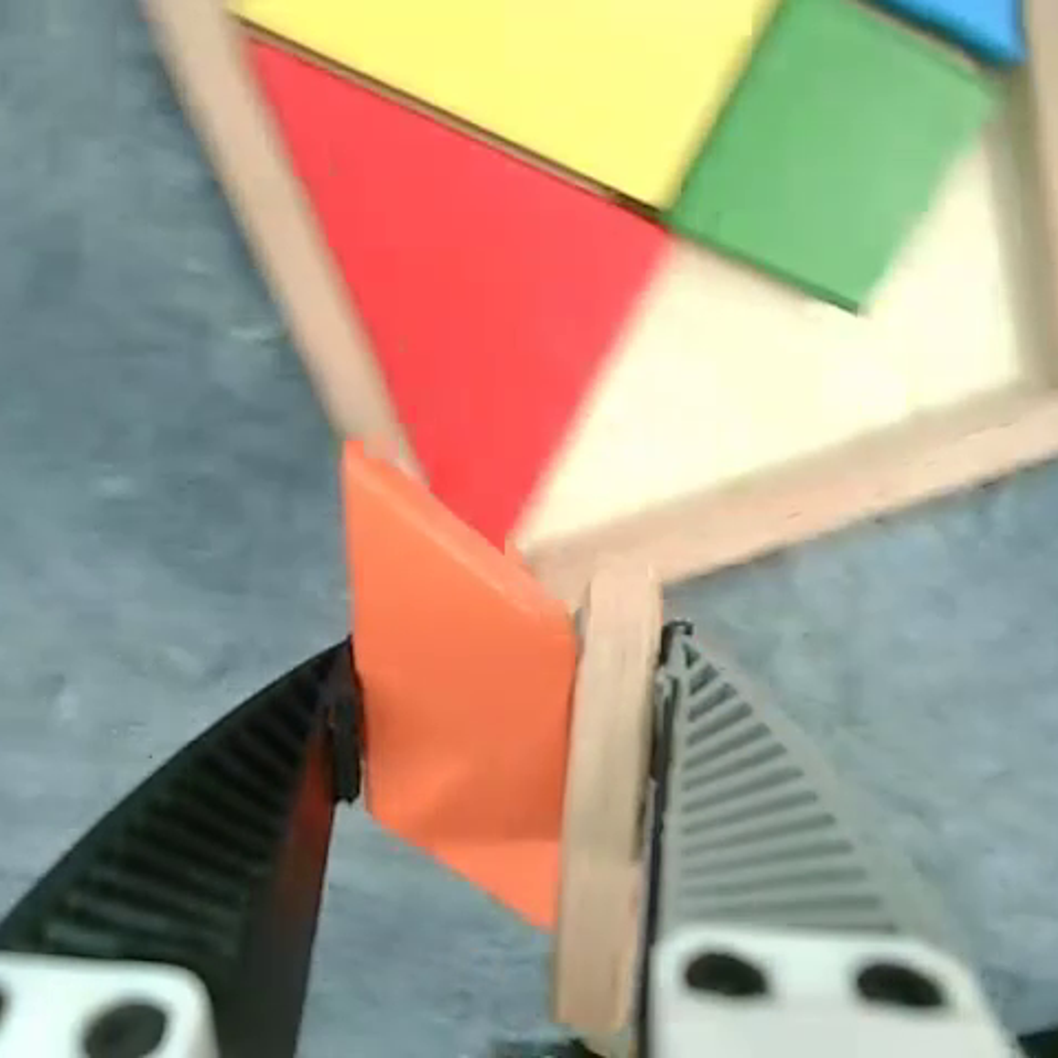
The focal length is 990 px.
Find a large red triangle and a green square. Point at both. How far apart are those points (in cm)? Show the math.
Large red triangle: pixel (494, 276), depth ≈ 15.1 cm
Green square: pixel (847, 120), depth ≈ 14.0 cm
Gap across the image ≈ 5.2 cm
Depth gap = 15.1 - 14.0 = 1.1 cm
Straight-line distance = √(gap across the image² + depth gap²) = √(5.2² + 1.1²) = 5.3 cm
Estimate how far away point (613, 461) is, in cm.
17.1
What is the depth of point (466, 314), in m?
0.153
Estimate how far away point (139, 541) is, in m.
0.181
